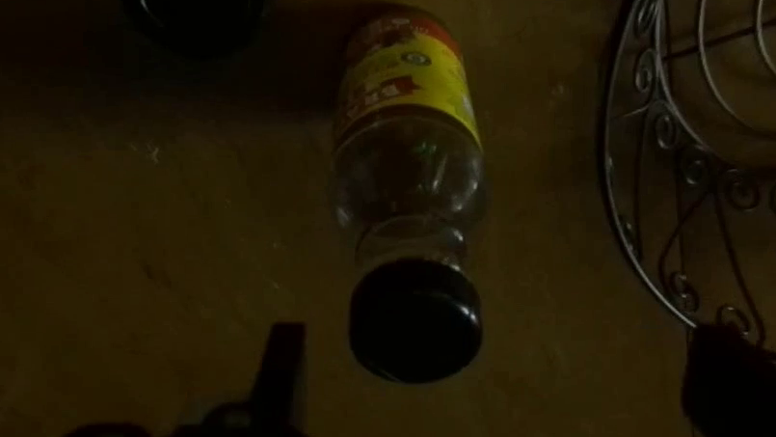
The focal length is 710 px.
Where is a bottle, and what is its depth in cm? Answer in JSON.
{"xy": [408, 153], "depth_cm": 24.8}
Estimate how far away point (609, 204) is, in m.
0.28
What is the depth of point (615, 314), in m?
0.46
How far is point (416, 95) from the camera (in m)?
0.27
